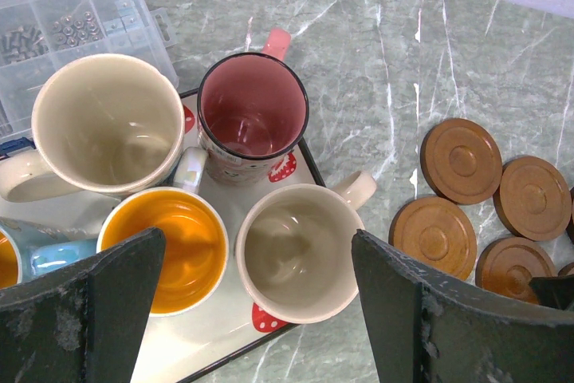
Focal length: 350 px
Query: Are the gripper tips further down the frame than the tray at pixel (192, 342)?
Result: No.
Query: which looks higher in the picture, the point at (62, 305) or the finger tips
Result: In the picture, the finger tips appear higher than the point at (62, 305).
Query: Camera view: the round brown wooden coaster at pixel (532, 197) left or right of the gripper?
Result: The answer is right.
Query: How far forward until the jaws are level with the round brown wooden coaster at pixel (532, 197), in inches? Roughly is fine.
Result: That'd be 8 in.
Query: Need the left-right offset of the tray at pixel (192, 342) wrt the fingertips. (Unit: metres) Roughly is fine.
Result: Maybe 0.07 m to the left.
